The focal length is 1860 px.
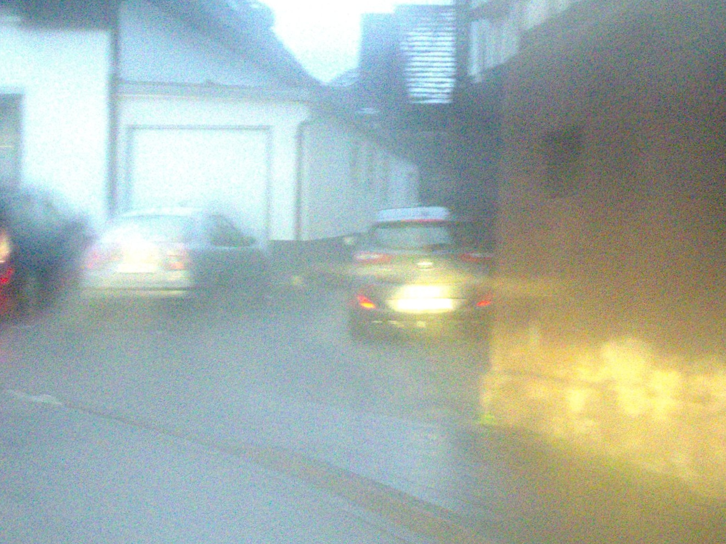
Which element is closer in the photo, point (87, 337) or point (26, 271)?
point (87, 337)

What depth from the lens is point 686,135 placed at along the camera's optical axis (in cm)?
1002

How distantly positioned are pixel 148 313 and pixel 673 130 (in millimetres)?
13099

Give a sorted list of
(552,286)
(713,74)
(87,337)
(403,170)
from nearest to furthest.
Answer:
(713,74), (552,286), (87,337), (403,170)

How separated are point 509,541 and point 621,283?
2871 mm

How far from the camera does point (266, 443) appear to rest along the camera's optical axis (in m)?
12.6

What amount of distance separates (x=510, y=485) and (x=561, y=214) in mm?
2428

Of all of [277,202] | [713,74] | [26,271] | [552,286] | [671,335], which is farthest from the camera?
[277,202]

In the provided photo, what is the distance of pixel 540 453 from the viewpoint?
12.1m

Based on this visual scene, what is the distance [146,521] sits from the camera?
31.2 ft

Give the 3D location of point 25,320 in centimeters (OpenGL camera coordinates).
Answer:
(-440, -64, -2422)

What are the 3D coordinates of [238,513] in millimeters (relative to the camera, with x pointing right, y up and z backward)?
(-659, -1271, -9857)

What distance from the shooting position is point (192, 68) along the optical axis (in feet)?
107

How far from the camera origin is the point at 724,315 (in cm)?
953

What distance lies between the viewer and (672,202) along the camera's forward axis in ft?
33.6

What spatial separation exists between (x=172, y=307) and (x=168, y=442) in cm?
975

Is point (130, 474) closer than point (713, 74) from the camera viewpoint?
No

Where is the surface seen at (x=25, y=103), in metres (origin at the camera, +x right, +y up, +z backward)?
(-5.30, 2.63, -29.11)

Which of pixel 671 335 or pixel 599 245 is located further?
pixel 599 245

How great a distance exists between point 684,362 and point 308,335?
10.9m

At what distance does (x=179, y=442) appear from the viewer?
1290 centimetres

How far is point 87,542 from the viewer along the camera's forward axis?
9020 mm

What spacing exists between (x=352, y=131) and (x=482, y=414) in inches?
670
